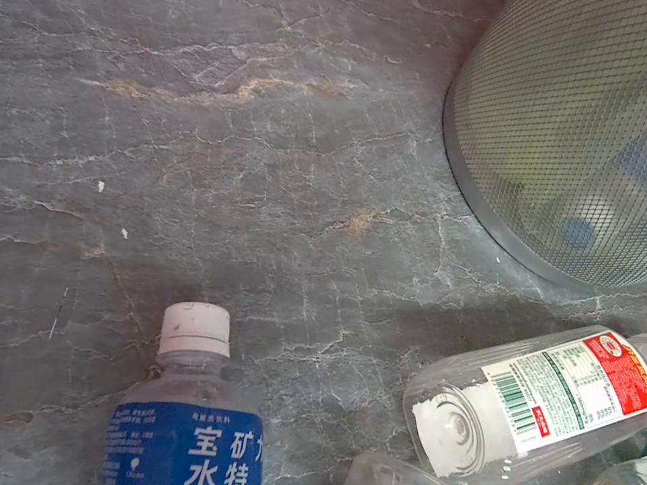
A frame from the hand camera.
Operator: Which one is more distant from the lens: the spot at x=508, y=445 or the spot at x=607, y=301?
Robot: Probably the spot at x=607, y=301.
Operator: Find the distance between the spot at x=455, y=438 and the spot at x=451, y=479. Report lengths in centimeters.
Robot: 2.2 cm
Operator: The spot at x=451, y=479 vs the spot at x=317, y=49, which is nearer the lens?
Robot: The spot at x=451, y=479 sits closer.
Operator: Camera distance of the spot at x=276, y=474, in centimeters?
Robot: Approximately 22.5 cm.
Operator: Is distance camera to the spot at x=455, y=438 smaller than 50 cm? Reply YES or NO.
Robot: YES
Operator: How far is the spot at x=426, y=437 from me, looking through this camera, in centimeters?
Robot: Estimated at 24.1 cm.
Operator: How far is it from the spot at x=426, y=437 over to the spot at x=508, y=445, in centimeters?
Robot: 5.5 cm
